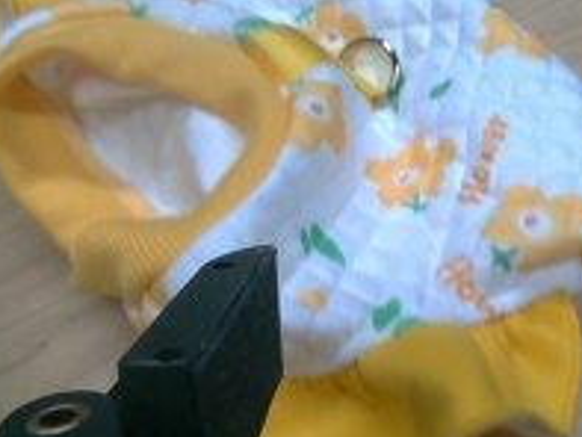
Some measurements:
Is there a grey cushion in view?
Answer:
no
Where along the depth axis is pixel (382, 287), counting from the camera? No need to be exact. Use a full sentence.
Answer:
The camera is separated from pixel (382, 287) by 150mm.
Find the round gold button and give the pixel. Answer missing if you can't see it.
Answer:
(370, 63)
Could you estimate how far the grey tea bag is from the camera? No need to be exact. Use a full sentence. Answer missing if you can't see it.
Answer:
missing
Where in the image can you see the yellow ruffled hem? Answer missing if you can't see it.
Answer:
(412, 420)
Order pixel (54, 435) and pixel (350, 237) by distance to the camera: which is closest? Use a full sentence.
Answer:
Between pixel (54, 435) and pixel (350, 237), the one that comes first in depth is pixel (54, 435).
